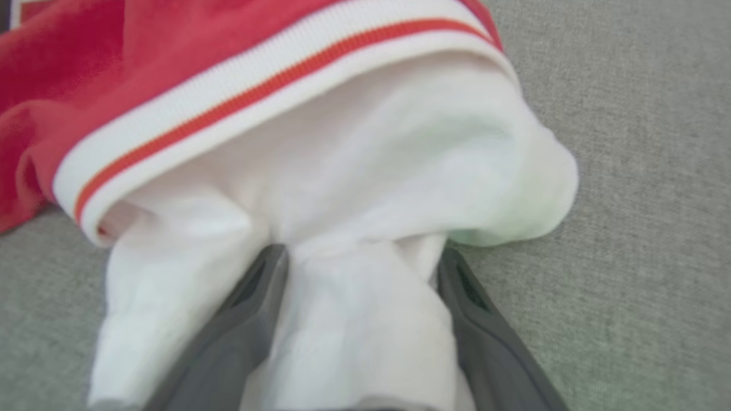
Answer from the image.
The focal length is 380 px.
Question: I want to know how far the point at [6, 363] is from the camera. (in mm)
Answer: The depth is 97 millimetres.

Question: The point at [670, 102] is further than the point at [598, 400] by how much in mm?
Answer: The point at [670, 102] is farther by 48 millimetres.

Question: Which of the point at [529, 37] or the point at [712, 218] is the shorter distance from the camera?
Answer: That would be the point at [712, 218].

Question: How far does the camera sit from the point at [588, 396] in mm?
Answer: 89 millimetres or so.

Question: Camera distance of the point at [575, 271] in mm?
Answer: The camera is 106 millimetres from the point at [575, 271].

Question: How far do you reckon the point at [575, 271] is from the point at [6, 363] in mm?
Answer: Roughly 160 millimetres.

